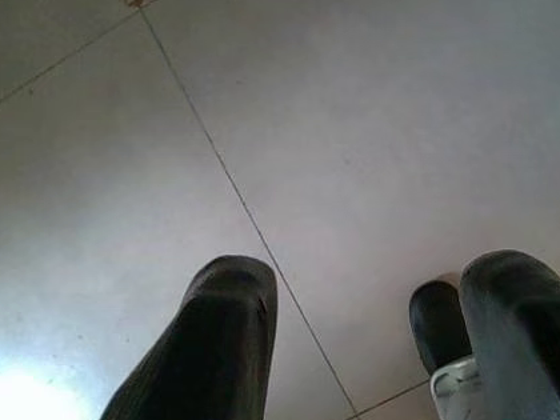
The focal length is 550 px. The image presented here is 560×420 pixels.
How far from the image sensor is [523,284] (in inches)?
3.15

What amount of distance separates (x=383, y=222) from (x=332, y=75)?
0.619 ft

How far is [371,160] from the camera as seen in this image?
2.140 ft

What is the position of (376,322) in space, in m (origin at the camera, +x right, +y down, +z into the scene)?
(0.119, 0.138, 0.648)

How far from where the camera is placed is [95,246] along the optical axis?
0.74 m

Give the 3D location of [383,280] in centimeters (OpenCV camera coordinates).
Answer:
(12.6, 8.6, 64.7)

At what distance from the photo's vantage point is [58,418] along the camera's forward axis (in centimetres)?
75.3

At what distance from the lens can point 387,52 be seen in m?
0.65

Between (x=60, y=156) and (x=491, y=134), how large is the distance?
1.814 ft

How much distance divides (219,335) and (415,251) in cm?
59.2

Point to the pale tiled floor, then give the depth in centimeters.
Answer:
(344, 103), 66.2 centimeters

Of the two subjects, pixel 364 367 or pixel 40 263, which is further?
pixel 40 263

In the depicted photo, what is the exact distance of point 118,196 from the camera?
28.77 inches

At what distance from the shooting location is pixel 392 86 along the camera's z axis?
0.65 m

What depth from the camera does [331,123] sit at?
0.67 metres

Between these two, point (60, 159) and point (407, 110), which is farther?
point (60, 159)

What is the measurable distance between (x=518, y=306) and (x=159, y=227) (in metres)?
0.67

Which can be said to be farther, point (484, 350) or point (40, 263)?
point (40, 263)
